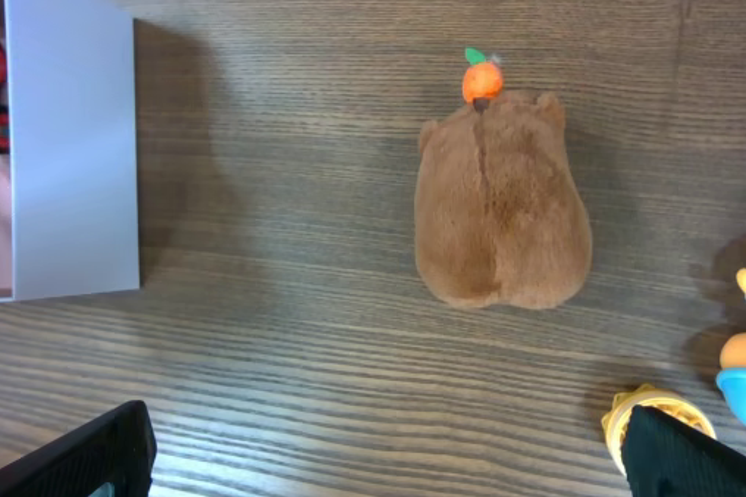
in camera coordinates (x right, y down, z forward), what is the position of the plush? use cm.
(4.6, -1.2, 19.8)
